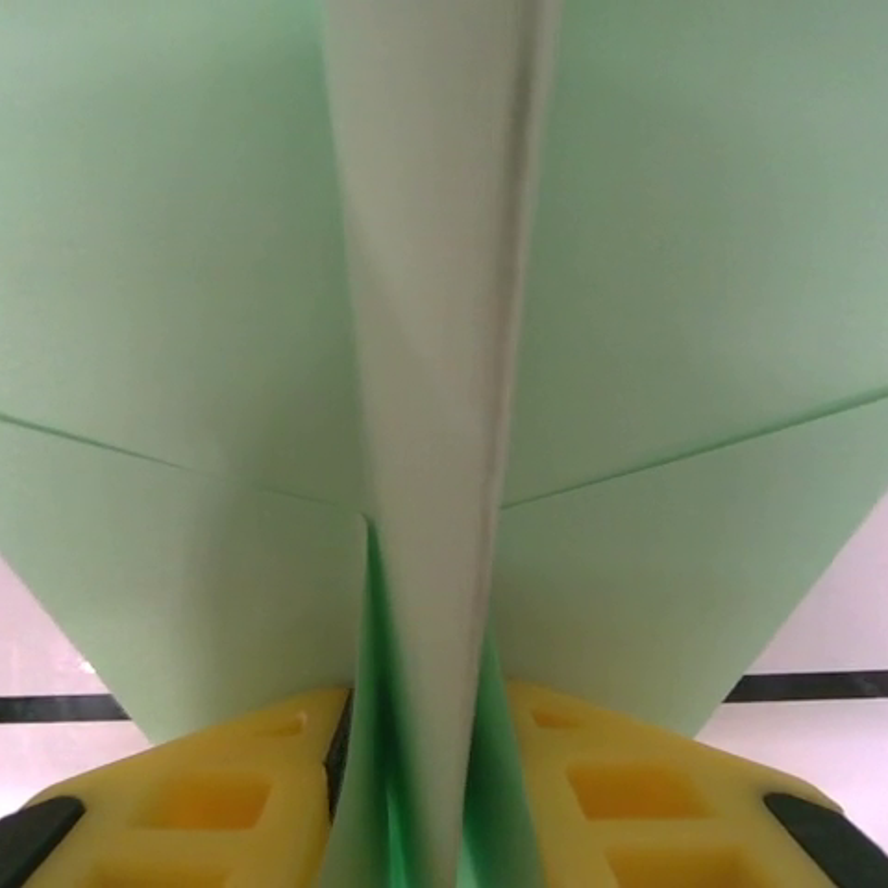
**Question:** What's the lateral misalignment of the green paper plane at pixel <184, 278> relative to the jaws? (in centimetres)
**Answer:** left: 2.6

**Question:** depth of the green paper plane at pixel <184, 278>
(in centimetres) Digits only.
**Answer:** 8.1

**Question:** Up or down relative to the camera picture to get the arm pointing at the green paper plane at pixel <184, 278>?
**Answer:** up

